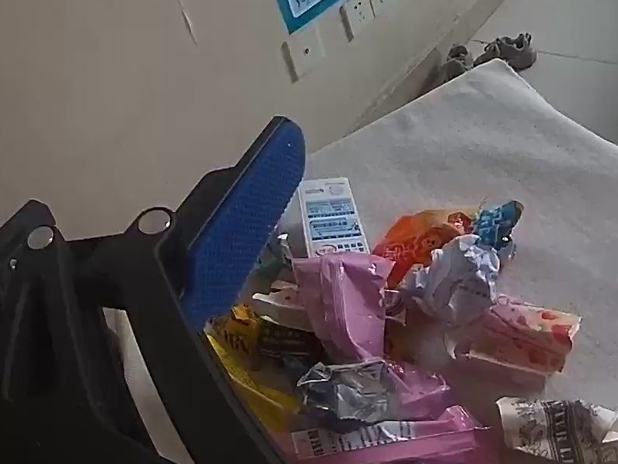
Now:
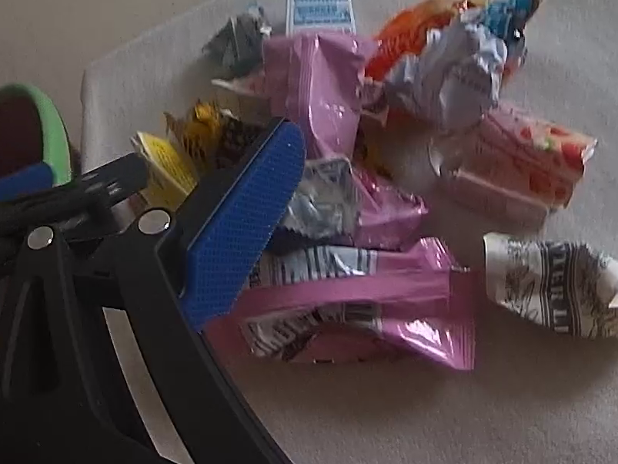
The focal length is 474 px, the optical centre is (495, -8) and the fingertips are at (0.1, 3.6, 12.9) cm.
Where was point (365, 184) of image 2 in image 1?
[396, 372]
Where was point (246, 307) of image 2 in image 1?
out of view
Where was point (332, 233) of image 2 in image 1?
[379, 417]
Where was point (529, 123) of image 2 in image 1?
[524, 311]
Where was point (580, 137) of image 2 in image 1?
[567, 318]
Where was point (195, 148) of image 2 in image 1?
[236, 342]
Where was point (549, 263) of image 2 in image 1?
[552, 417]
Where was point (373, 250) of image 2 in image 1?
[411, 421]
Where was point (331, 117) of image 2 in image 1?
[362, 325]
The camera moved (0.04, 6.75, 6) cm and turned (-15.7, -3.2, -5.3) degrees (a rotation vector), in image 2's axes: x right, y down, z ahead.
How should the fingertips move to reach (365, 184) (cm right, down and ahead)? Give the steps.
Match in image 1: (396, 372)
Lens distortion: too large to triangulate
Estimated depth ≈ 23.4 cm
Right of the camera ≈ -7.0 cm
Down from the camera ≈ 10.4 cm
From the fingertips = (right, down, depth) − fingertips = (-7.0, 10.4, 23.4) − (0.1, 3.6, 12.9) = (-7.1, 6.8, 10.5) cm
Between the fingers? no
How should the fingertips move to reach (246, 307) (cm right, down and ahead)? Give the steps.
Match in image 1: out of view, so can't triangulate
Estimated depth ≈ 16.1 cm
Right of the camera ≈ -11.6 cm
Down from the camera ≈ 14.6 cm
From the fingertips = (right, down, depth) − fingertips = (-11.6, 14.6, 16.1) − (0.1, 3.6, 12.9) = (-11.7, 11.0, 3.2) cm
Between the fingers? no
